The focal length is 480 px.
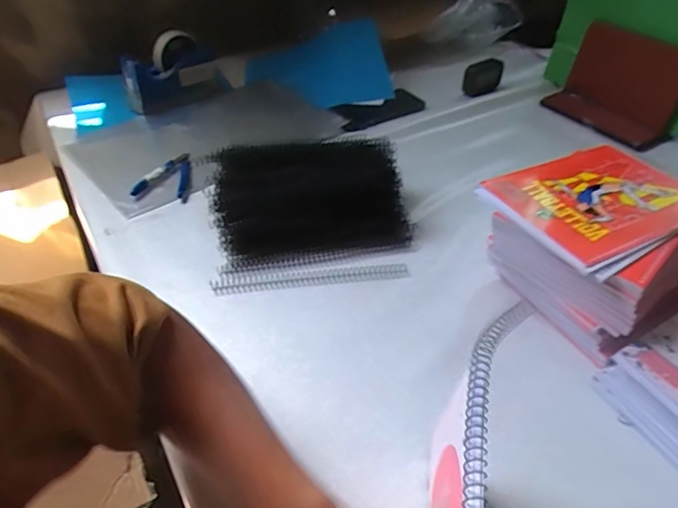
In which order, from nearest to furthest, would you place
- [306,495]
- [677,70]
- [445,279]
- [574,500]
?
[306,495] < [574,500] < [445,279] < [677,70]

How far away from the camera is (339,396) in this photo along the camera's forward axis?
444mm

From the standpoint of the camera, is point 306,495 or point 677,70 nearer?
point 306,495

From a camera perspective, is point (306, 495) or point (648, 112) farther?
point (648, 112)

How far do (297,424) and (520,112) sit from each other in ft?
2.317

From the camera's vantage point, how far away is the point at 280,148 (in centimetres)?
60.6

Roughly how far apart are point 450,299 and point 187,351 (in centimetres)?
29.9

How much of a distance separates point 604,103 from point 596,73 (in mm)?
54

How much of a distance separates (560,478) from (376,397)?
6.42 inches

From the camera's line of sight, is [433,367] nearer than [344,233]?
Yes

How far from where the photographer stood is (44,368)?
0.239 meters

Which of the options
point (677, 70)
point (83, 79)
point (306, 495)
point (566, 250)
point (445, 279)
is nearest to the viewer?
point (306, 495)

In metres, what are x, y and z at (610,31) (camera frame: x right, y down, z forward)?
(0.460, -0.377, 0.808)

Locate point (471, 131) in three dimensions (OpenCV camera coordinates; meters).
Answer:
(0.229, -0.212, 0.822)

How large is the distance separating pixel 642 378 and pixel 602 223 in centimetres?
14.6

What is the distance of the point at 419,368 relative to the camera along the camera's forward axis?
0.465m

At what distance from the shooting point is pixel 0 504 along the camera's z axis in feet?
0.702

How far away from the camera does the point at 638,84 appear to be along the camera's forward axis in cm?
78.7

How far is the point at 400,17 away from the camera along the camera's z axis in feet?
4.485

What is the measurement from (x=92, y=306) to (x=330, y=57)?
790mm

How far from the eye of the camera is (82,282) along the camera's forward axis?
317mm

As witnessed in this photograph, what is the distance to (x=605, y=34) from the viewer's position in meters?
0.818

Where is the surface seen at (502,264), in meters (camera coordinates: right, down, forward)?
(0.173, 0.011, 0.505)
